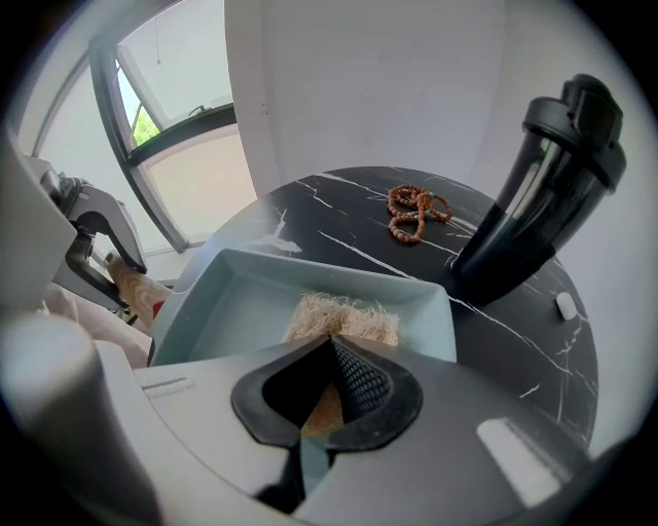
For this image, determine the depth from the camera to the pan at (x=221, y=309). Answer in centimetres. Roughly 12.6 centimetres.
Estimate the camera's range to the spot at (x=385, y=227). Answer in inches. It's roughly 8.0 inches from the lens.
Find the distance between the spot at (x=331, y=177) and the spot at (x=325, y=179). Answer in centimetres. I get 1.8 centimetres.
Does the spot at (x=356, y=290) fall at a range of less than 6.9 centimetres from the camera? no
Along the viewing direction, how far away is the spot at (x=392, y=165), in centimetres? Estimated at 57.0 centimetres.
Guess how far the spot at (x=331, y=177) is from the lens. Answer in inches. That's 12.4 inches.
